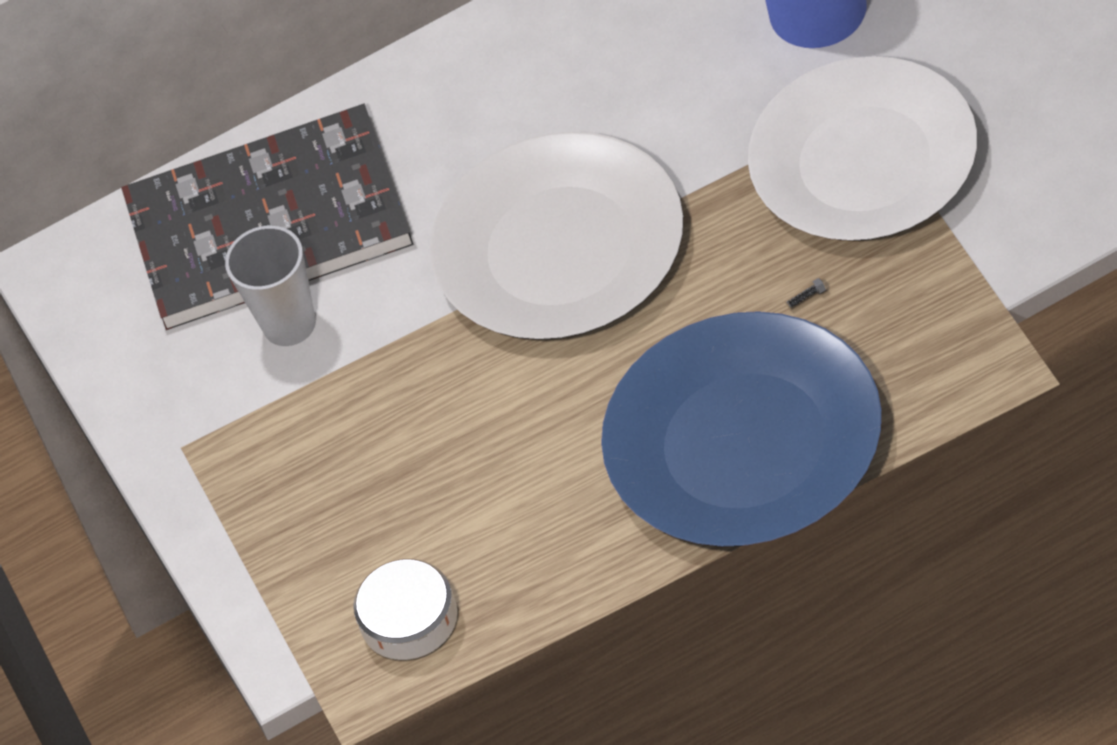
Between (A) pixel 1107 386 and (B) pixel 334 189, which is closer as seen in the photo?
(B) pixel 334 189

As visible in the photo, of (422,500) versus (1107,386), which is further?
(1107,386)

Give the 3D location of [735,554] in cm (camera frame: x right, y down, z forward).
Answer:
(18.7, 19.3, 504.6)

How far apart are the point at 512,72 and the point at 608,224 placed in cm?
21.2

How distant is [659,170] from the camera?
4.280m

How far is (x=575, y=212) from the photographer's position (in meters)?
4.292

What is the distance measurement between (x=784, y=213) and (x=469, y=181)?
0.294 meters

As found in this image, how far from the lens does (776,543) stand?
16.553 feet

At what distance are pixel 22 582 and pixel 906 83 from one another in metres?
1.358

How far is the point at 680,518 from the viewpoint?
4.068 meters

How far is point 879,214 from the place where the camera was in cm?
422.6

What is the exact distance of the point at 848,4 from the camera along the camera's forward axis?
432.9cm

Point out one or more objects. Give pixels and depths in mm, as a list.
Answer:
- can (405, 609): 4041 mm
- cup (273, 283): 4272 mm

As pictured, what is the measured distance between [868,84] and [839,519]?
85.1cm

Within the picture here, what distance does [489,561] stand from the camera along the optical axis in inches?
161.28

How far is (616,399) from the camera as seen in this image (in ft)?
13.585

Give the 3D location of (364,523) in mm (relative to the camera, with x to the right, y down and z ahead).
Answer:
(-169, 132, 4142)
